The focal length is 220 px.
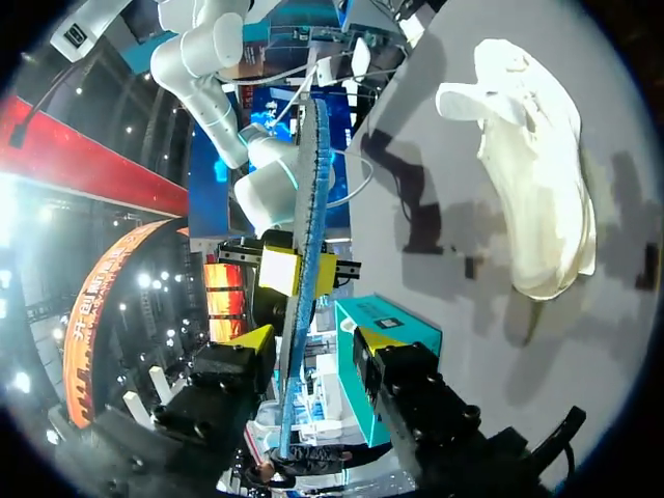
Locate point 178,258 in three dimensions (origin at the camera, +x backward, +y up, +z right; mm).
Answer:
(-4967, -275, -3933)

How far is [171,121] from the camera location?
3.889m

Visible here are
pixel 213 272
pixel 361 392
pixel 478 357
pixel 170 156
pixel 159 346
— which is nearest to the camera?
pixel 478 357

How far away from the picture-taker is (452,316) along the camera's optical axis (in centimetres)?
33.6

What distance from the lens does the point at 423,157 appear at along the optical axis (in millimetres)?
392

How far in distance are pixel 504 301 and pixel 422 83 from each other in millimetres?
431

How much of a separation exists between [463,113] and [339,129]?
96.17 inches

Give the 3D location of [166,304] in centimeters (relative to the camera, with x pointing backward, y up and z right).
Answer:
(-441.2, -142.8, -405.6)

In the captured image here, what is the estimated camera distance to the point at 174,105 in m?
3.808

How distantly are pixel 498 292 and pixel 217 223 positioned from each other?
8.638 ft

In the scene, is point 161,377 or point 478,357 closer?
point 478,357

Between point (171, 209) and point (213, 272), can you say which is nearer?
point (171, 209)

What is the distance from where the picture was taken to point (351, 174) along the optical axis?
0.907m

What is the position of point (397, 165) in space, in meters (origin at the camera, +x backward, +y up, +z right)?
(-0.504, 0.209, 0.182)

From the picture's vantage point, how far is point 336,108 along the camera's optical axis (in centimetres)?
218.0

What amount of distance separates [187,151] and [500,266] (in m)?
6.569

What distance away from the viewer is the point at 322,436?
401.0 centimetres

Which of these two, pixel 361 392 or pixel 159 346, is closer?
pixel 361 392

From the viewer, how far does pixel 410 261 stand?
0.492 metres

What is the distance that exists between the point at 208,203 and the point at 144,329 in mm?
3834

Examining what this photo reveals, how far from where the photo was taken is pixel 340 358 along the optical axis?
2.303 feet

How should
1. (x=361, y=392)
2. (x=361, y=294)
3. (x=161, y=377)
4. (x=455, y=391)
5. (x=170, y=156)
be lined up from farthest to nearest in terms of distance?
1. (x=170, y=156)
2. (x=161, y=377)
3. (x=361, y=294)
4. (x=361, y=392)
5. (x=455, y=391)

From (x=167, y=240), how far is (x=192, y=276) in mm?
1352
